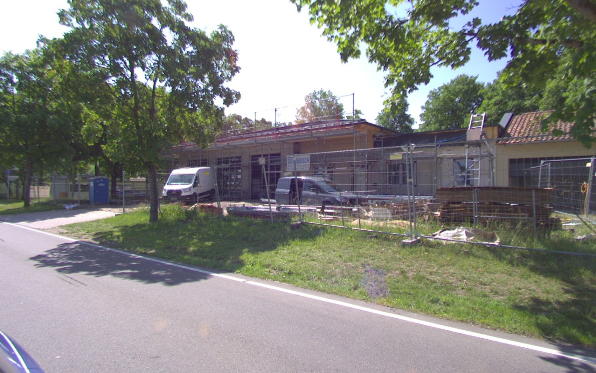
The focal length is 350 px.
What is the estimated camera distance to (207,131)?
14533mm

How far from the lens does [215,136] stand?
1437cm

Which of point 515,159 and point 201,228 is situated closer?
point 201,228

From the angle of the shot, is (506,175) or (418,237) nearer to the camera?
(418,237)

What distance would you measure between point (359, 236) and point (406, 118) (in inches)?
2063

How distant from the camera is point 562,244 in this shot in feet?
19.3

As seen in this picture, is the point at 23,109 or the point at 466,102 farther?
the point at 466,102

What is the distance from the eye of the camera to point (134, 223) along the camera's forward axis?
13237 mm

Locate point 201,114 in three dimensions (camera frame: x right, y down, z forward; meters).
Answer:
(-3.83, -2.76, 13.74)

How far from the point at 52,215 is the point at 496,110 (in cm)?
3632

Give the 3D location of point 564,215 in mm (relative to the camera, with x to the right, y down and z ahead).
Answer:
(4902, 505, 6493)

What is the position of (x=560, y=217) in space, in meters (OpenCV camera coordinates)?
(5.05, 0.59, 6.80)

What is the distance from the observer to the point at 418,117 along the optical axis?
47.4m

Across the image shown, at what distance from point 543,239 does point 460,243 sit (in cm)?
130

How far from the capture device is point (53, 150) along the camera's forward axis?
2161cm

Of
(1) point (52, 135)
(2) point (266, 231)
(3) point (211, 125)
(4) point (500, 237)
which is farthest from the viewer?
(1) point (52, 135)

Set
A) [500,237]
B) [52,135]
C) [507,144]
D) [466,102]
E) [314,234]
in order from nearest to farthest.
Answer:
[500,237] → [314,234] → [507,144] → [52,135] → [466,102]

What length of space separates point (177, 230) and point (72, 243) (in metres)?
2.87

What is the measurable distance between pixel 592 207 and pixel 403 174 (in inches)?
436

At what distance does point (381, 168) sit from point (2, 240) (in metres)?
18.4

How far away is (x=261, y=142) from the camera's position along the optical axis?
79.9ft

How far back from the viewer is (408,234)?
733cm

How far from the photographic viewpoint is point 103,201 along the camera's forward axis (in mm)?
27949
